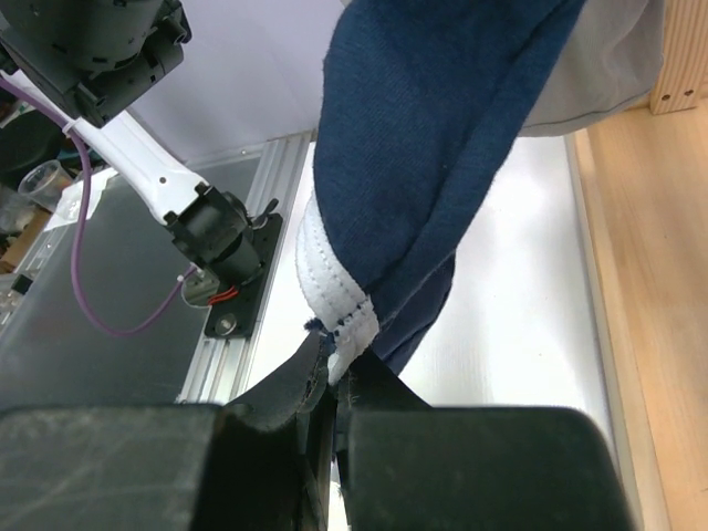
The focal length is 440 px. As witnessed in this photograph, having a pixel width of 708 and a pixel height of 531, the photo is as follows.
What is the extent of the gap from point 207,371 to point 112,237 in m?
0.391

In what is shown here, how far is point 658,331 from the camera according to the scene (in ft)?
1.261

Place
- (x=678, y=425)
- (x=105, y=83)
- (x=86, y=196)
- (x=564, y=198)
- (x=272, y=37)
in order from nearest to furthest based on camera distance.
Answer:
(x=105, y=83)
(x=678, y=425)
(x=86, y=196)
(x=564, y=198)
(x=272, y=37)

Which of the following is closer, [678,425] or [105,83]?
[105,83]

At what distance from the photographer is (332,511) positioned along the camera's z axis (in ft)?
0.225

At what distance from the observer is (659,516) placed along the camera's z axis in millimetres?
280

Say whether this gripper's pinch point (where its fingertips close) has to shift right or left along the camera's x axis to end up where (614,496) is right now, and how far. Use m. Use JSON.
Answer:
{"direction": "right", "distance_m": 0.023}

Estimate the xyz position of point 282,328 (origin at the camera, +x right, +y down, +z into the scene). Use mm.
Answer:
(-89, 72, 530)

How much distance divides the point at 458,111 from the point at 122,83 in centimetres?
21.3

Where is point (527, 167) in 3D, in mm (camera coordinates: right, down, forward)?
(214, -126, 544)

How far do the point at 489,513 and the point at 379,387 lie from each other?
56mm

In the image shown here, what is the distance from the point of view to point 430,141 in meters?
0.091

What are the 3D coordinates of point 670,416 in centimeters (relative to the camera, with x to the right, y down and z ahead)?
(25.2, 11.9, 34.6)

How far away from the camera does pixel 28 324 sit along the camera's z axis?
0.706 meters

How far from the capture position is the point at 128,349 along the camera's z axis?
23.45 inches

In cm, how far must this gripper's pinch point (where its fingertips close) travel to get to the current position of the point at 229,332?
42.8

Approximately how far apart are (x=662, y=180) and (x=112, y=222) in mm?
845

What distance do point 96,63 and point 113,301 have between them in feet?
1.822

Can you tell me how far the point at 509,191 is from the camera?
53.2 cm

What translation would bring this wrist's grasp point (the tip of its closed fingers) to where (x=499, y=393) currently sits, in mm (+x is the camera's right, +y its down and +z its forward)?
(137, 96, 253)

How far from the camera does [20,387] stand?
2.055 feet

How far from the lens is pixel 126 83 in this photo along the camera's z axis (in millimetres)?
233

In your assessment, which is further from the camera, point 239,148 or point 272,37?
point 239,148

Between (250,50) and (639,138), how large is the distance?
20.97 inches

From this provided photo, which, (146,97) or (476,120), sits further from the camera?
(146,97)

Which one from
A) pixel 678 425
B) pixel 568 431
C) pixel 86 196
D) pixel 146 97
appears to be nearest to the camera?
pixel 568 431

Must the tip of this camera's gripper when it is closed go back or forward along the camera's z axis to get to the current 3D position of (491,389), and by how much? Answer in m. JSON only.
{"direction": "forward", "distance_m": 0.257}
